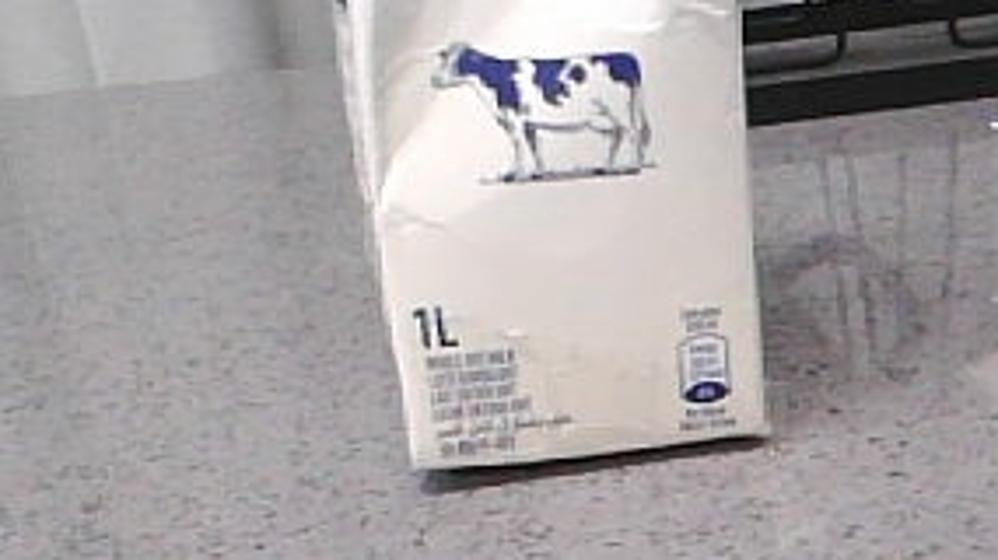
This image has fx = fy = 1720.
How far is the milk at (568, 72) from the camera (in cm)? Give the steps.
True span ≈ 7.2 cm
Edges: (349, 92), (740, 58)
Apparent span = √((740 - 349)² + (92 - 58)²) = 392 px
Distance from the camera = focal length · true span / apparent span = 1720 · 7.2 / 392 = 31.6 cm
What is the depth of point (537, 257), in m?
0.33
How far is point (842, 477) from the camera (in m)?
0.34
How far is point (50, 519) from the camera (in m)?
0.36
